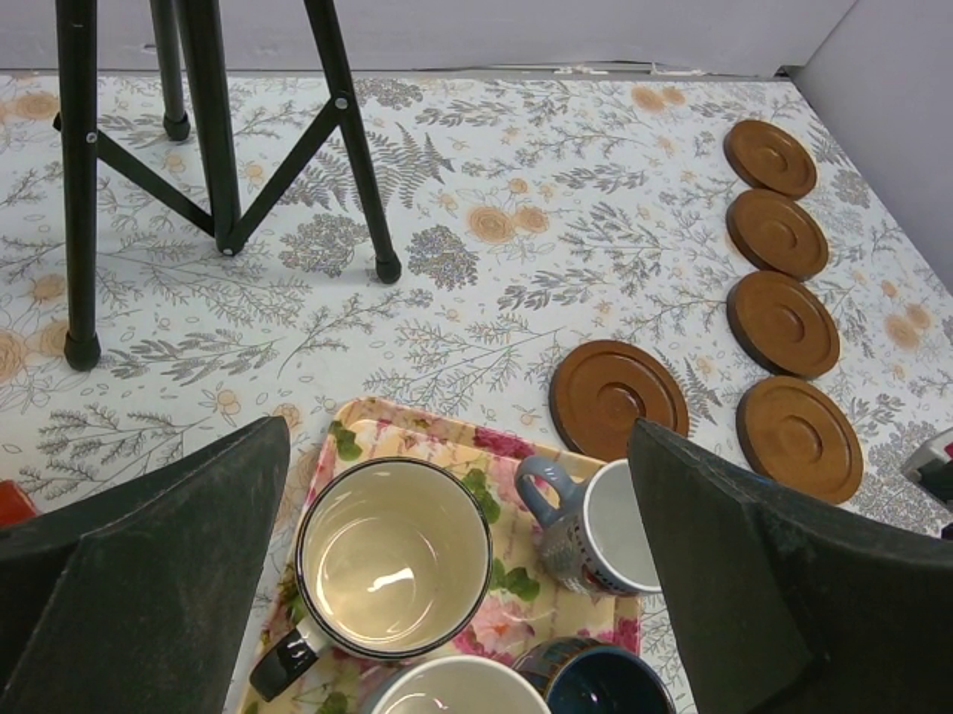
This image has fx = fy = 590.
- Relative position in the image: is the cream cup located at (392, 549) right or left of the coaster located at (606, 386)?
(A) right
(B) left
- B
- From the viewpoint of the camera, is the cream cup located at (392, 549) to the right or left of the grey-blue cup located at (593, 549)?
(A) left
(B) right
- A
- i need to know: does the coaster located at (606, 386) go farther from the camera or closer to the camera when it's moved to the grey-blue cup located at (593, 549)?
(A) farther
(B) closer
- B
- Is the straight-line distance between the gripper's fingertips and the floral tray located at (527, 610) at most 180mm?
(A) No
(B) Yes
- A
